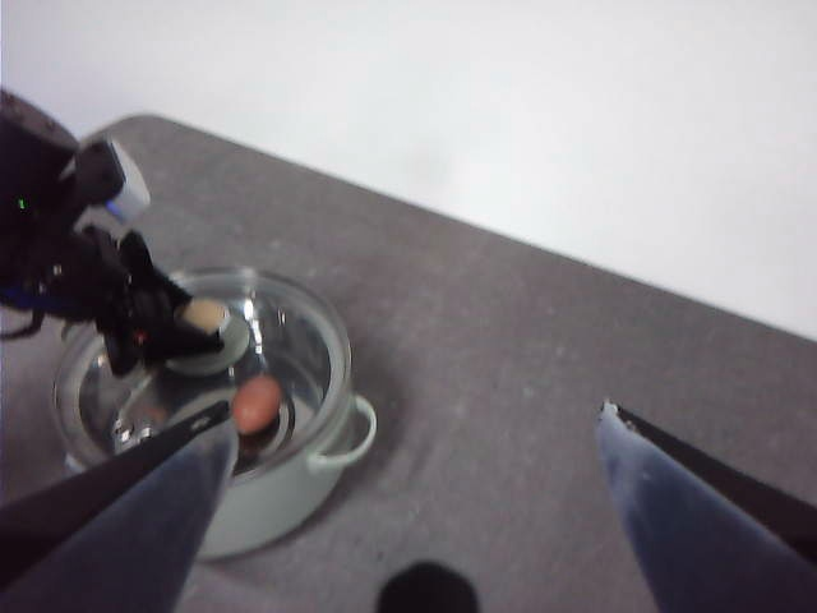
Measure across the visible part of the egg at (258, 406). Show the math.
Actual size ~ 4.4 cm
Opposite edges: (246, 382), (268, 426)
Size in pixels = sqrt((268 - 246)**2 + (426 - 382)**2) = 49 px
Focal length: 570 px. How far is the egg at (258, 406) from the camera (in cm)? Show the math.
Depth = focal length * actual size / size in pixels = 570 * 4.4 / 49 = 51.2 cm
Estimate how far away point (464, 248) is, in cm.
85.6
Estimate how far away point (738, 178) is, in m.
0.695
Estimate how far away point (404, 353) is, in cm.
70.3
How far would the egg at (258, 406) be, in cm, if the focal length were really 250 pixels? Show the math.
Depth = focal length * actual size / size in pixels = 250 * 4.4 / 49 = 22.4 cm
